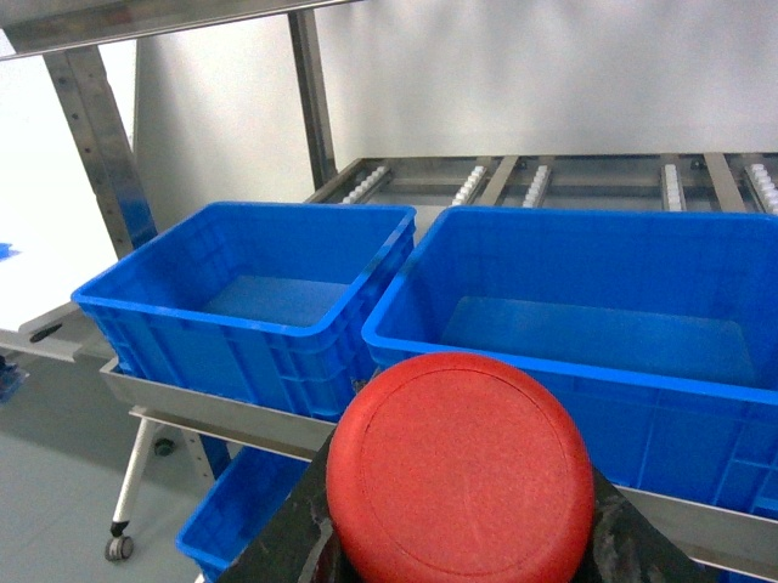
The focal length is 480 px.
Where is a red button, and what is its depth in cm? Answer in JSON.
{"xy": [460, 482], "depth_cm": 6.6}
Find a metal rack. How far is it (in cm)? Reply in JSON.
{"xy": [61, 30], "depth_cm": 54.3}
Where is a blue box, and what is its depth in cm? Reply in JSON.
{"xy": [641, 315], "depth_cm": 69.5}
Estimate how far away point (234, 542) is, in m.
1.064
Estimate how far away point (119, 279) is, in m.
0.750
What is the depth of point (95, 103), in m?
0.725
